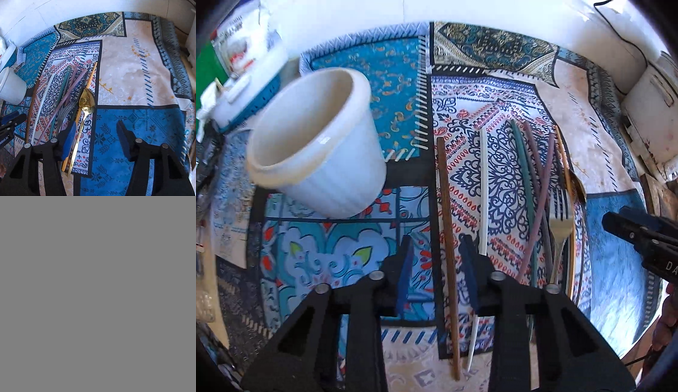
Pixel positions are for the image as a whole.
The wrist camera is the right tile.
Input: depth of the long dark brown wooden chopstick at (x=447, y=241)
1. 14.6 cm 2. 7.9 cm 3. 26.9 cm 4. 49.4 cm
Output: 1
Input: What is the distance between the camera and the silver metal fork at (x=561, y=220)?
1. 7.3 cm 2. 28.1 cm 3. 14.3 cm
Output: 3
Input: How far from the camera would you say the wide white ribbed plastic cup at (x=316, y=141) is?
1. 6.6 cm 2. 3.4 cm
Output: 1
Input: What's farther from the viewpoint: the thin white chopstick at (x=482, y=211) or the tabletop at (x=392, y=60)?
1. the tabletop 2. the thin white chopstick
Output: 1
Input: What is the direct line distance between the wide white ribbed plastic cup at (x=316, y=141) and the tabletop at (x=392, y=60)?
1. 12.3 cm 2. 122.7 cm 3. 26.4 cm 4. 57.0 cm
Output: 3
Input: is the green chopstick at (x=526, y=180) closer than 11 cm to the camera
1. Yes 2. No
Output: 2
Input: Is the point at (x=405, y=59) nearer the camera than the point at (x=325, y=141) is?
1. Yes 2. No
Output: 2
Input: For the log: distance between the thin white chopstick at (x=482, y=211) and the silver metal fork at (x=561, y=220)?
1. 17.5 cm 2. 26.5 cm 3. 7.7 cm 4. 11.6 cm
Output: 3
